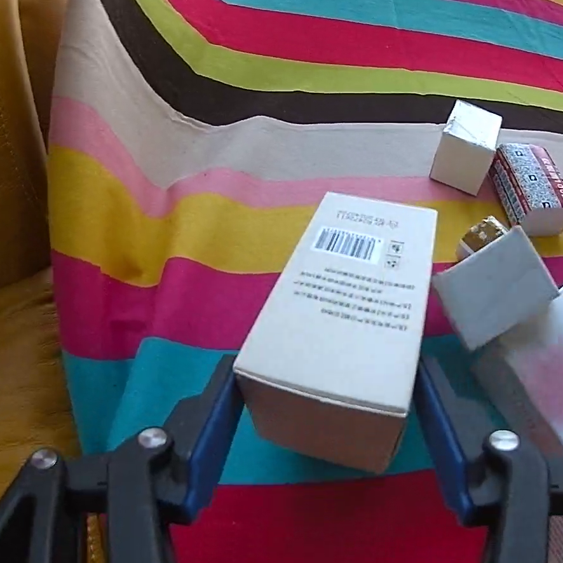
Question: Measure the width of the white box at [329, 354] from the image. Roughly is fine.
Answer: 5 cm.

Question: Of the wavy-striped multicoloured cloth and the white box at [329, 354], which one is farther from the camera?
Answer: The wavy-striped multicoloured cloth.

